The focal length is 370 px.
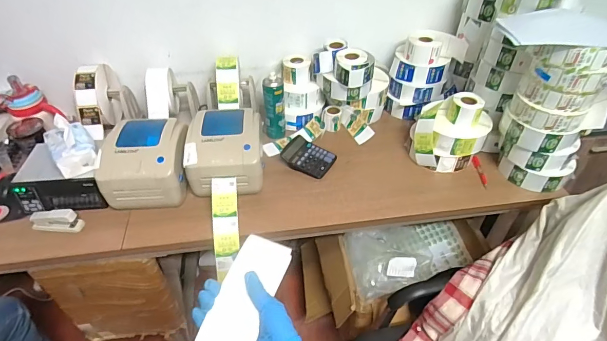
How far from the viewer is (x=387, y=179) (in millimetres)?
1118

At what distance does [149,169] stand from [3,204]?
1.588ft

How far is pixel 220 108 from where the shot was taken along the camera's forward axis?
116.5 centimetres

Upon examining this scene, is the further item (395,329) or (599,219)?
(395,329)

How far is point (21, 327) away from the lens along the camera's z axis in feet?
3.77

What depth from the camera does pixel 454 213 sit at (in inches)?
41.05

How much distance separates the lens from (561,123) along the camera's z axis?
37.66 inches

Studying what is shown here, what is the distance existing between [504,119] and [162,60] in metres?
1.10

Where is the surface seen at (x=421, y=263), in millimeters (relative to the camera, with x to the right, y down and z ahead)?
(400, 315, 1260)

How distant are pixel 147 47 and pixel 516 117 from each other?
117.6cm

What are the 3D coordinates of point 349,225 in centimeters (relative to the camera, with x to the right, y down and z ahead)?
(12.4, 15.0, 100.7)

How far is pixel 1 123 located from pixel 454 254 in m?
1.57

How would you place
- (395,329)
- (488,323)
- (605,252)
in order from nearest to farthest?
(605,252) < (488,323) < (395,329)

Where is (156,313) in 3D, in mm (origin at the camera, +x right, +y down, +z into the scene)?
(-476, 462, 1186)

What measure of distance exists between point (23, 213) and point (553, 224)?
4.544ft

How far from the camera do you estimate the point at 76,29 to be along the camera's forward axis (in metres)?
1.27

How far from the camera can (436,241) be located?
4.587 feet

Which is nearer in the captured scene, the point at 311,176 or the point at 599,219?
the point at 599,219

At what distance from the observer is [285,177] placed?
1119mm

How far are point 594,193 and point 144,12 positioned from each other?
54.76 inches

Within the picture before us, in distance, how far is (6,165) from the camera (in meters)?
1.17

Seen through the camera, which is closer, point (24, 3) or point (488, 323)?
point (488, 323)

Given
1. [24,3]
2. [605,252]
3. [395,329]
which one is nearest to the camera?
[605,252]
